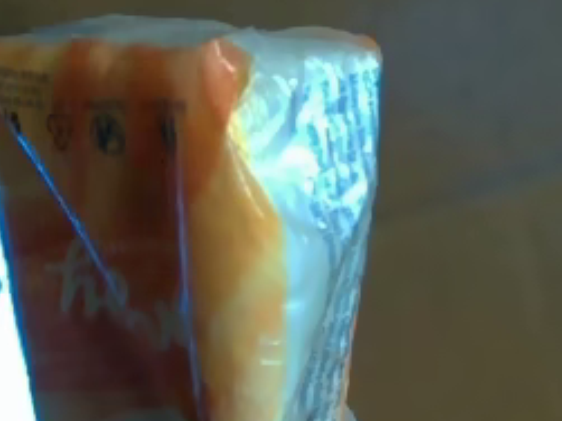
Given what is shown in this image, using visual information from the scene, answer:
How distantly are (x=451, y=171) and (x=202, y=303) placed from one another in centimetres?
15.1

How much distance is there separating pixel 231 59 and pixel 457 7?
137mm

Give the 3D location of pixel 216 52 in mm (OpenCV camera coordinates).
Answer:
(-6, -15, 70)

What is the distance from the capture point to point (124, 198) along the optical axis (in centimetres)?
8.0

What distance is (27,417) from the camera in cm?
13.6

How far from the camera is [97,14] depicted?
9.32 inches

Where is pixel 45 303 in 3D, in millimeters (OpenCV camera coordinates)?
(-30, 12, 91)

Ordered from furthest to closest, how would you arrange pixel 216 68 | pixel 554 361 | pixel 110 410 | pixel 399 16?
pixel 554 361, pixel 399 16, pixel 110 410, pixel 216 68

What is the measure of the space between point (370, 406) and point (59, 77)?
8.24 inches

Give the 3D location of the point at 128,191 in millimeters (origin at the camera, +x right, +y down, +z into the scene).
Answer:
(-17, -2, 79)

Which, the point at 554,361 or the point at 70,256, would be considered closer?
the point at 70,256

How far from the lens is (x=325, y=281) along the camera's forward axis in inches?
3.31

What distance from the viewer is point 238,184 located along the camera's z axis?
0.071 meters

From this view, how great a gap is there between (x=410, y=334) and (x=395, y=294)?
1.6 centimetres

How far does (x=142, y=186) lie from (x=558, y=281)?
0.167 metres

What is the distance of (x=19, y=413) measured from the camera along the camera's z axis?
0.444 feet

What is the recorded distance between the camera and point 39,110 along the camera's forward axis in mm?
80

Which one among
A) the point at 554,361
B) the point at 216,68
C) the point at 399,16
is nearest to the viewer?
the point at 216,68

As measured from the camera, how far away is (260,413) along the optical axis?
76 mm

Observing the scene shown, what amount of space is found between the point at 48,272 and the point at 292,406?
0.112 ft

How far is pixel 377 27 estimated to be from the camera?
0.203 metres
